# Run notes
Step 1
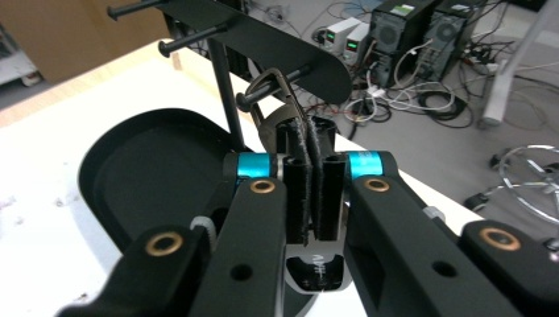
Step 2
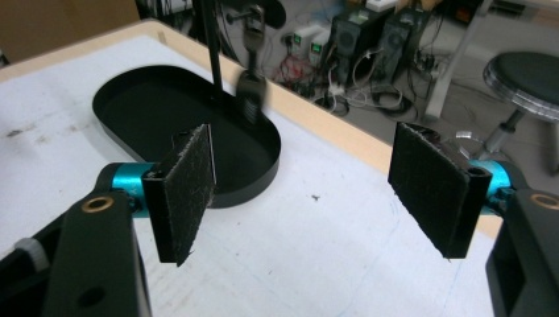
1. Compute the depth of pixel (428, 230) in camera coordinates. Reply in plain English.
The z-distance from the camera to pixel (428, 230) is 9.0 centimeters.
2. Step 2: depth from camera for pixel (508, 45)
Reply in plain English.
The depth of pixel (508, 45) is 200.7 centimeters.
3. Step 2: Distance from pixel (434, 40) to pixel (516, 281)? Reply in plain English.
A straight line from pixel (516, 281) to pixel (434, 40) would be 228.2 centimeters long.
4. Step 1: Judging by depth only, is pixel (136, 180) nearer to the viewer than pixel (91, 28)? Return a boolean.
True
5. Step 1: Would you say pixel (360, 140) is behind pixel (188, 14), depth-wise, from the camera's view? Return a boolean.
True
